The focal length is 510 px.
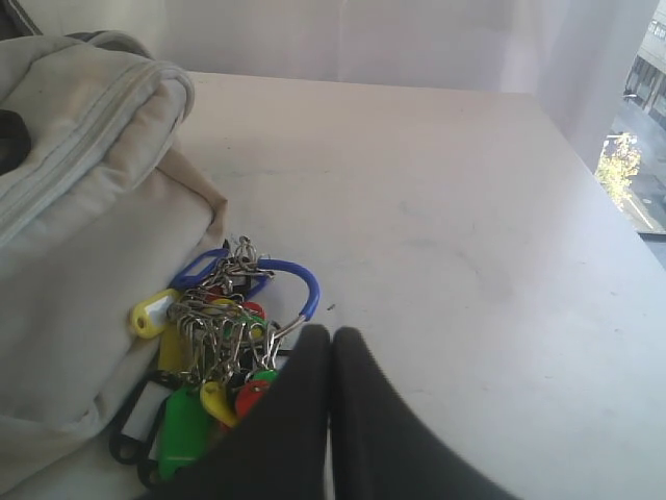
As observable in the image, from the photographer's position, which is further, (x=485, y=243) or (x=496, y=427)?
(x=485, y=243)

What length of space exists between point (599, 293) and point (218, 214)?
11.40 inches

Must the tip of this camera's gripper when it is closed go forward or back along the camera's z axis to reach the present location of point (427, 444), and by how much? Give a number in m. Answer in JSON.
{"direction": "back", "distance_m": 0.047}

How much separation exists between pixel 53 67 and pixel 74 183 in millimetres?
75

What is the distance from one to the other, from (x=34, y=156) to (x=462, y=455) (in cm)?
24.7

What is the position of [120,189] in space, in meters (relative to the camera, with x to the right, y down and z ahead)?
(-0.096, -0.018, 0.234)

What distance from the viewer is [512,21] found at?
69.9 cm

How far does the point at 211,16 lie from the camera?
0.709 meters

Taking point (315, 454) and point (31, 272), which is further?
point (31, 272)

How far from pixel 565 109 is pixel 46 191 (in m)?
0.742

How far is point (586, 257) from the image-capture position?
40.7cm

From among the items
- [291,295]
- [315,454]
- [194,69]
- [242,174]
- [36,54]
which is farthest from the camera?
[194,69]

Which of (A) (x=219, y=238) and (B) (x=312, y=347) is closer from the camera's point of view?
(B) (x=312, y=347)

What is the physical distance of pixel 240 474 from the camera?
0.207ft

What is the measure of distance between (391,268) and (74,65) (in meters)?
0.242

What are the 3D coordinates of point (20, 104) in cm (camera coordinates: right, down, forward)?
(-14.5, -5.8, 24.2)

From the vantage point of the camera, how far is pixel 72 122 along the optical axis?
23.3cm

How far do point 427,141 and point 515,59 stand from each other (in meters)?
0.268

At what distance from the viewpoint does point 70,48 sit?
0.270m

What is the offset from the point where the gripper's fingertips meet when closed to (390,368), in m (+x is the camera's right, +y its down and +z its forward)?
(0.036, 0.052, 0.189)

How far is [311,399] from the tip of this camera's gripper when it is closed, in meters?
0.036

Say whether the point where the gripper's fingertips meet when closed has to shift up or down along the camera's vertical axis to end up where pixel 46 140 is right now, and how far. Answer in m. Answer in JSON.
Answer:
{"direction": "up", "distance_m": 0.070}

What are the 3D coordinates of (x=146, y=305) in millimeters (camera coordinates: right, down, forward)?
(-107, 45, 298)

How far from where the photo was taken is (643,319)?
1.161 feet

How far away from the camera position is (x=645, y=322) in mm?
352

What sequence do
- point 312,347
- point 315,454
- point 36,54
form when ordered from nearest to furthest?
point 315,454 → point 312,347 → point 36,54

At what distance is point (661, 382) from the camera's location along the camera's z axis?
31.1 centimetres
